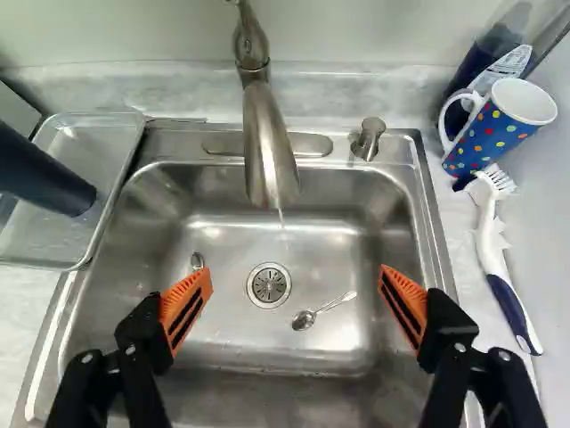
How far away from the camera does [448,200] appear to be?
1.251 ft

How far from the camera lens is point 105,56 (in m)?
0.38

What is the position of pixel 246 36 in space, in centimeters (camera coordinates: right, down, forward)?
(-5.7, -22.5, 25.5)

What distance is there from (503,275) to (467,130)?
0.23 m

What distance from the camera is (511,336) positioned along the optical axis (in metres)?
0.29

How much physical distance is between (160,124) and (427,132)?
0.56m

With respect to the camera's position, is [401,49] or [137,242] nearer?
[401,49]

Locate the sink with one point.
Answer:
(232, 343)

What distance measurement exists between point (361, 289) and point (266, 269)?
23.6 centimetres

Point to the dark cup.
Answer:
(44, 174)

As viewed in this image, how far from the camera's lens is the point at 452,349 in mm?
103

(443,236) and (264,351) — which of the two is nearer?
(443,236)

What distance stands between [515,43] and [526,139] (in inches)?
5.25

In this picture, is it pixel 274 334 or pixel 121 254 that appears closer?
pixel 121 254

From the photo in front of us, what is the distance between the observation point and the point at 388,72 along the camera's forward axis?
37.6 cm

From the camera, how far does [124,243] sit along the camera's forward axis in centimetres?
40.9

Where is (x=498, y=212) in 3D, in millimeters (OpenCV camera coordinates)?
(350, -16, 358)

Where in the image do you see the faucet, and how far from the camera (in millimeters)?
(266, 148), 180 millimeters

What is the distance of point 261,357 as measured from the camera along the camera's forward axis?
468 mm

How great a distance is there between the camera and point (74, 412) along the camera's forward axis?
0.255 ft

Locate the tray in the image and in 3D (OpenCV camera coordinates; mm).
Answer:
(101, 150), at (-397, -149, 435)
